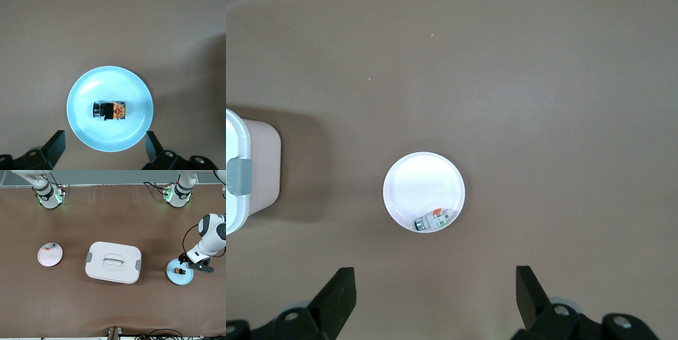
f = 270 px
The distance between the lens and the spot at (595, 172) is 619 millimetres.
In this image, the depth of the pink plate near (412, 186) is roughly 628 millimetres.
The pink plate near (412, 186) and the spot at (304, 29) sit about 420 millimetres from each other.
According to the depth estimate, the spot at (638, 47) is 584 millimetres from the camera.
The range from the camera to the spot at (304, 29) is 596 millimetres.
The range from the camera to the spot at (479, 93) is 605 millimetres.
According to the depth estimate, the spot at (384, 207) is 640 millimetres from the camera.
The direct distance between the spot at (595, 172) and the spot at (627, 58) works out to 255 millimetres.
